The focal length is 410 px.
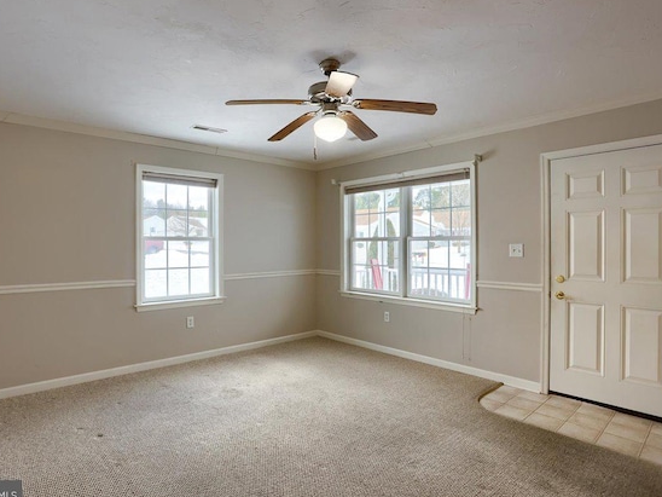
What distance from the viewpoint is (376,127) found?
3862 mm

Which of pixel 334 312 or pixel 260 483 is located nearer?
pixel 260 483

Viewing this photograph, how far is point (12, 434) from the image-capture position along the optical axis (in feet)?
8.88

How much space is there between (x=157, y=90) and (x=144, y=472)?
2481 millimetres

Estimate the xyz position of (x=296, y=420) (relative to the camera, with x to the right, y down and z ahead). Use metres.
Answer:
(-0.26, 1.27, 3.00)

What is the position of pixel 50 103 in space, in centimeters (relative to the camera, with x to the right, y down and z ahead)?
(-219, -113, 314)

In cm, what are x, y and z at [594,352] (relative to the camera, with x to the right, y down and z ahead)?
(212, 84, 331)

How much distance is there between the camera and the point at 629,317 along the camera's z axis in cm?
314

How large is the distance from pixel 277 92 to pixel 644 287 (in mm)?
3074

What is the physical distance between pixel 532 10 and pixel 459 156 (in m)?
2.21

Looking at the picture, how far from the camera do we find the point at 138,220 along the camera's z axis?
410 cm

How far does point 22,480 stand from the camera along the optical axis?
2.19 metres

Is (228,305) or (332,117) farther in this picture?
(228,305)

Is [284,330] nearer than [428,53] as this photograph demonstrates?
No

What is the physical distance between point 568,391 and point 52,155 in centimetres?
493

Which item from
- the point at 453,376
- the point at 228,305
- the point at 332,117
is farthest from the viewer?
the point at 228,305

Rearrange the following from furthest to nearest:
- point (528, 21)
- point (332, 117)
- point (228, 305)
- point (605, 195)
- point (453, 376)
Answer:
point (228, 305) → point (453, 376) → point (605, 195) → point (332, 117) → point (528, 21)

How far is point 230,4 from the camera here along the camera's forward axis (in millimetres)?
1881

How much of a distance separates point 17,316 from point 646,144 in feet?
17.1

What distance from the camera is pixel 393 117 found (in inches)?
140

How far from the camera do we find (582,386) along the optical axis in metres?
3.37

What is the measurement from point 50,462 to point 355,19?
3.00 metres

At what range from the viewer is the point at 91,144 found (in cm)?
381
